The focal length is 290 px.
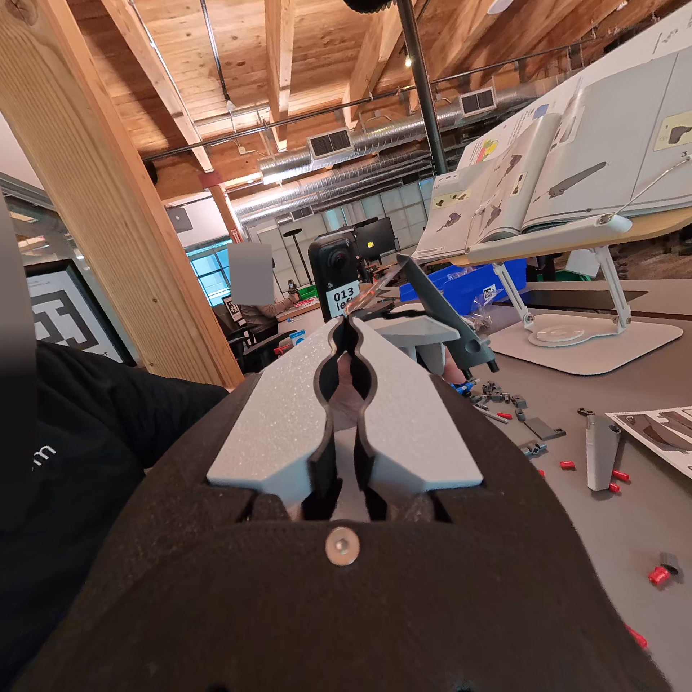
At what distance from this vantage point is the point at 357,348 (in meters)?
0.11

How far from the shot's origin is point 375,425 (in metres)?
0.08

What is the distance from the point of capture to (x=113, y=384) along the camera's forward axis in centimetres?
33.2

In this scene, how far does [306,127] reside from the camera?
478.7 centimetres

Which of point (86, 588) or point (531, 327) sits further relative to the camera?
point (531, 327)

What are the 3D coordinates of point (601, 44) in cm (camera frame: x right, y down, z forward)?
(434.3, -513.3, 493.7)

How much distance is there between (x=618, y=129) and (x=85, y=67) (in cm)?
100.6

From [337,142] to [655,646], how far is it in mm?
5485

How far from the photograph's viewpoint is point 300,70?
3757 millimetres

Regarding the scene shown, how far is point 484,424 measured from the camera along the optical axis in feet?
0.25

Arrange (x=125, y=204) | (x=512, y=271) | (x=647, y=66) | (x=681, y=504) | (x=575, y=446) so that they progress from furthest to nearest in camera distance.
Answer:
(x=512, y=271)
(x=125, y=204)
(x=647, y=66)
(x=575, y=446)
(x=681, y=504)

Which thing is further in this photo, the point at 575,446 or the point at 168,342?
the point at 168,342

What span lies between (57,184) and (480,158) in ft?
2.96

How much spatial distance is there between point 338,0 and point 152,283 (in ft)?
13.36

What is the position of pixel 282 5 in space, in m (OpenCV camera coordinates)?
(-0.519, -2.773, 2.368)

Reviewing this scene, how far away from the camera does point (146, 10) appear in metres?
2.42

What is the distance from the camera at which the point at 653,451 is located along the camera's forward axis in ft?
0.79

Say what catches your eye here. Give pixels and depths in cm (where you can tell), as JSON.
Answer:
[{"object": "table", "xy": [584, 393], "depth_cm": 33.3}, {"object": "thick wooden post", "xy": [112, 209], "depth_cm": 66.6}, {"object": "thin clear strip", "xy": [368, 296]}]
